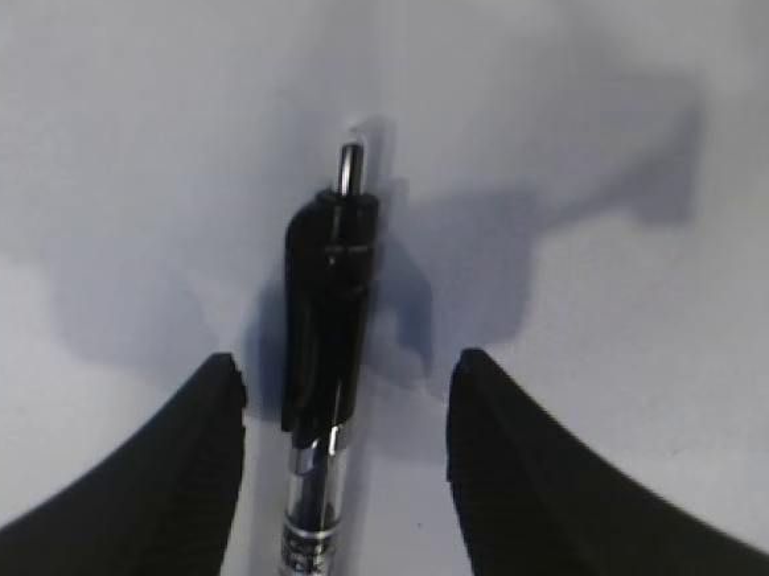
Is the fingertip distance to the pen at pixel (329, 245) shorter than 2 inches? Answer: yes
